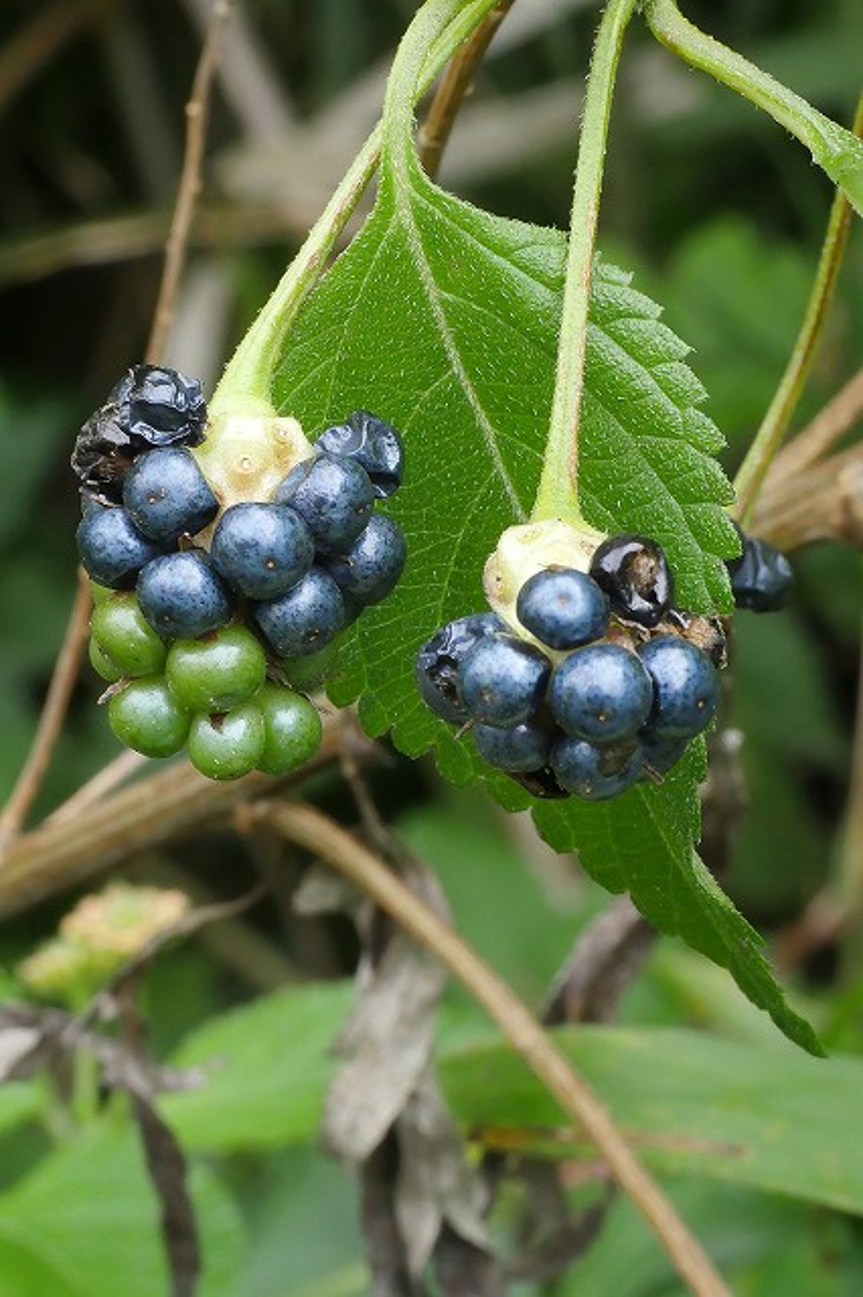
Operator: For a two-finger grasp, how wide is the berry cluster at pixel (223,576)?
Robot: 1.6 cm.
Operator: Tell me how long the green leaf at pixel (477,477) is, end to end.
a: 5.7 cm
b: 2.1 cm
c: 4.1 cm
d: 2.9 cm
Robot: a
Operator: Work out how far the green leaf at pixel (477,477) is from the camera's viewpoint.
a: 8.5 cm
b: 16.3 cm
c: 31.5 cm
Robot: b
